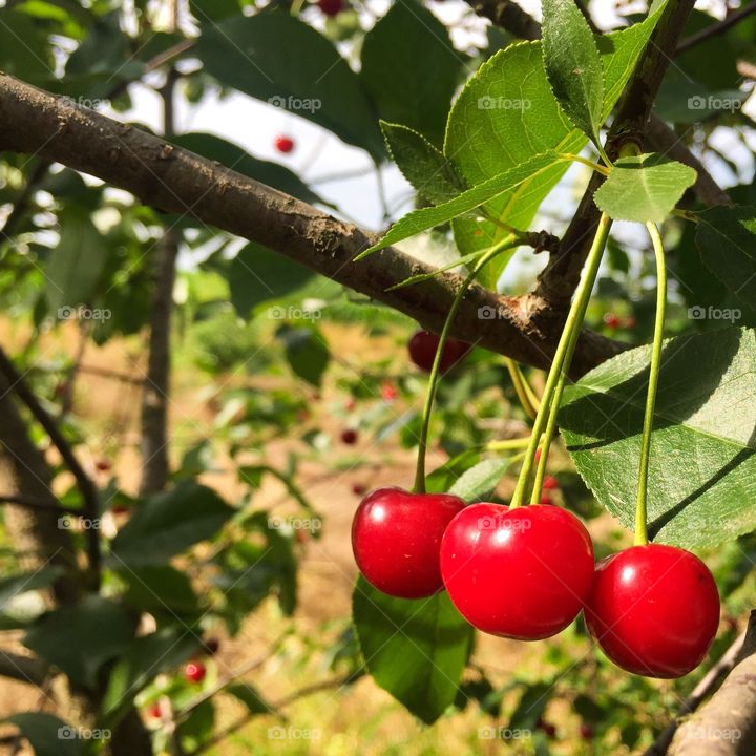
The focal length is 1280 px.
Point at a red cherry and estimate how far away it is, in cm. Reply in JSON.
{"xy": [517, 568], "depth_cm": 17.0}
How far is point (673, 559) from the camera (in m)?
0.168
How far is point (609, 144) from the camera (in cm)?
18.5
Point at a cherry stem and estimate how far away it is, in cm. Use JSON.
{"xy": [650, 396], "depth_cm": 16.9}
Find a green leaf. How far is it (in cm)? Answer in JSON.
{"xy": [736, 436], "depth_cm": 17.8}
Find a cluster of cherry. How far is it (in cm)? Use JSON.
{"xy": [540, 576], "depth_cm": 16.9}
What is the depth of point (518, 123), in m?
0.200
